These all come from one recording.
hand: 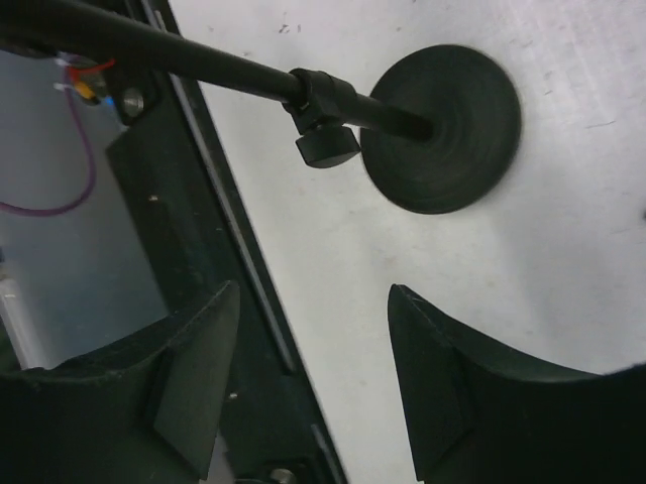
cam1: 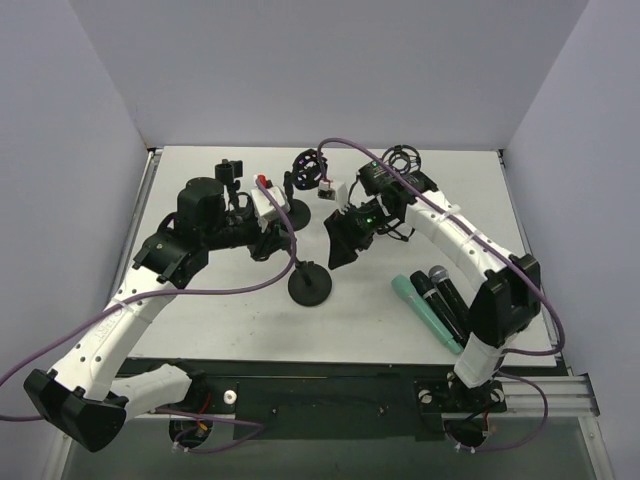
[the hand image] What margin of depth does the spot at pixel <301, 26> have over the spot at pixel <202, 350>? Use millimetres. 225 mm.
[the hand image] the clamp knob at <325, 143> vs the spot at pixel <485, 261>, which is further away The spot at pixel <485, 261>.
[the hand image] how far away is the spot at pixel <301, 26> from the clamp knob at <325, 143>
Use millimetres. 214 mm.
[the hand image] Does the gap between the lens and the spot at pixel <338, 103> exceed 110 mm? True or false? True.
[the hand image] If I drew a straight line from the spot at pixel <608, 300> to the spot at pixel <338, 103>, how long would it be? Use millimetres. 225 mm.
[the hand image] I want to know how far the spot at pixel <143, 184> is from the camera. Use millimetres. 459 mm.
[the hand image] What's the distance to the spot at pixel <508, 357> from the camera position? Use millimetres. 77 mm.
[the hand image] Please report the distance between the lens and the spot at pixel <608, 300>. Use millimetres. 259 mm.
